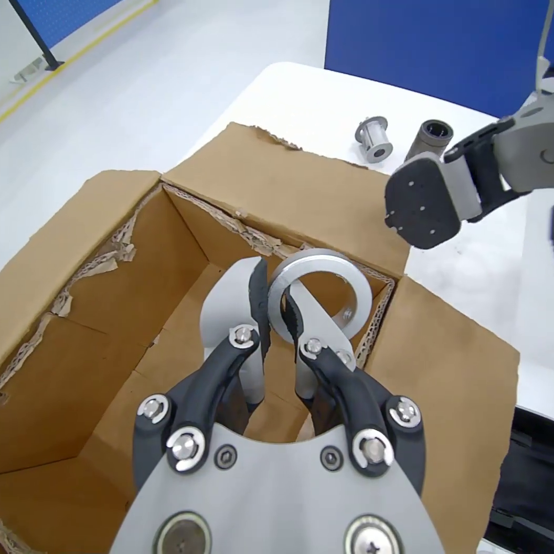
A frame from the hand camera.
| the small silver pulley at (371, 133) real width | 1.8 inches. |
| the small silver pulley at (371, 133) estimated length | 3.0 inches. |
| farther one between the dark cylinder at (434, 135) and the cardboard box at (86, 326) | The dark cylinder. |
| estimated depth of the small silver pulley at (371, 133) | 16.7 inches. |
